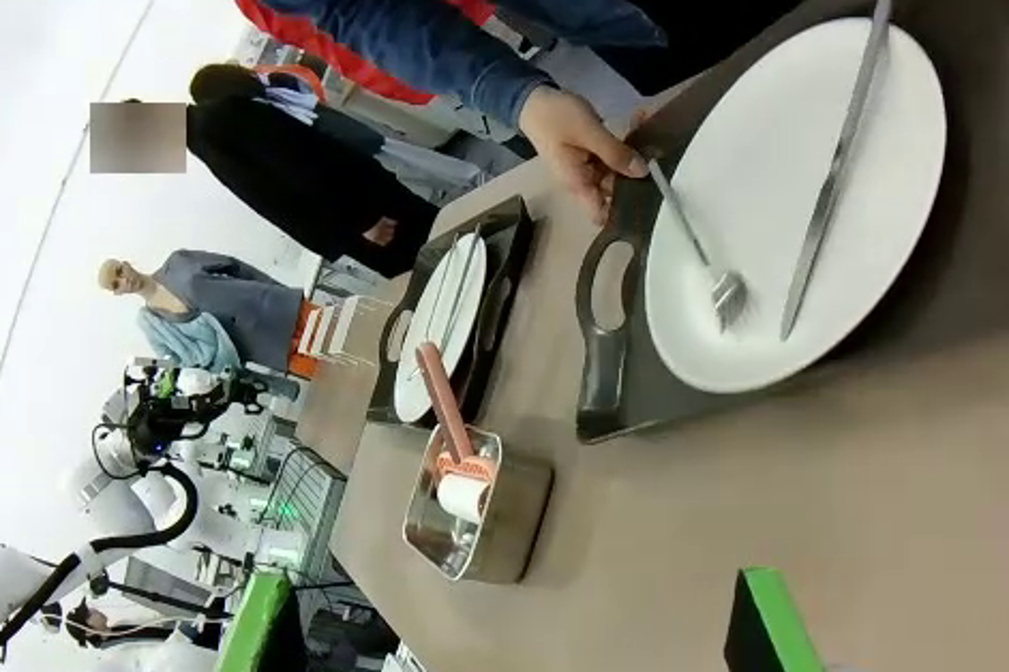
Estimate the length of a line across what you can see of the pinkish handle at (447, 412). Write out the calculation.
True size ~ 10.6 cm
Edge pixels: (424, 343), (463, 459)
Apparent size = sqrt((463 - 424)**2 + (459 - 343)**2) = 122 px
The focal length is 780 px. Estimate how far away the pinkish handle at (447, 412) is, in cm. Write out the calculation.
Distance = focal length * true size / apparent size = 780 * 10.6 / 122 = 67.8 cm
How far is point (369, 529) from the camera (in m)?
1.03
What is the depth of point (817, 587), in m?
0.36
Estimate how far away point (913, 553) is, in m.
0.32
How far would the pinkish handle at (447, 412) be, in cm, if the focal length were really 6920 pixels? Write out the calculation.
Distance = focal length * true size / apparent size = 6920 * 10.6 / 122 = 601.2 cm
